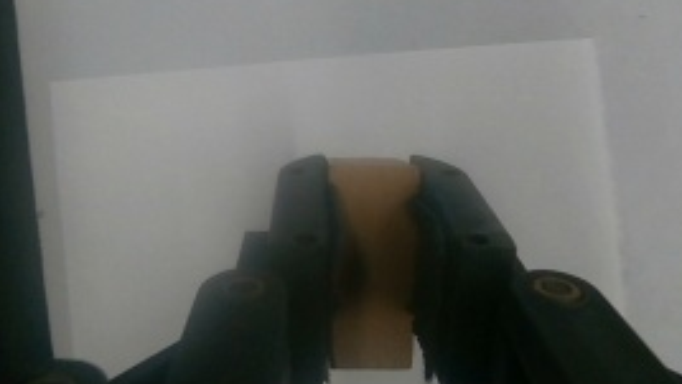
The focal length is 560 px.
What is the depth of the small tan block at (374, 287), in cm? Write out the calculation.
Actual size ~ 3.9 cm
Opposite edges: (374, 158), (374, 367)
Apparent size = 367 - 158 = 209 px
Distance = focal length * actual size / apparent size = 560 * 3.9 / 209 = 10.4 cm
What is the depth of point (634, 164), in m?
0.156
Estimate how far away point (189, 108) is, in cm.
14.6
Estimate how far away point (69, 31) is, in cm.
14.4
